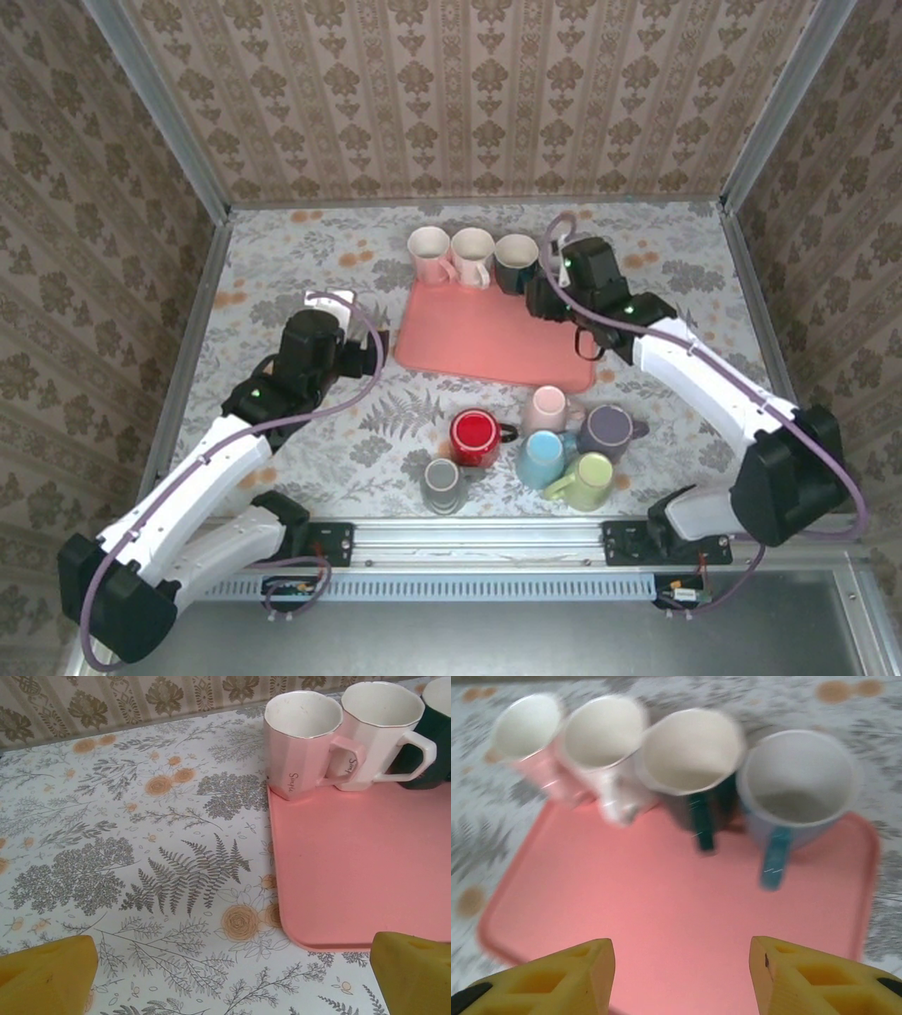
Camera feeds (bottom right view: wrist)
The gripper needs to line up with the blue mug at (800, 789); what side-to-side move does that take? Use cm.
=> right by 11.2
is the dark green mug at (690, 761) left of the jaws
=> no
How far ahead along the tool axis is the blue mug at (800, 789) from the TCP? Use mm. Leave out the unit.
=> 180
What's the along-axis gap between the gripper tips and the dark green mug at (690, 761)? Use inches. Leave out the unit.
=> 7.4
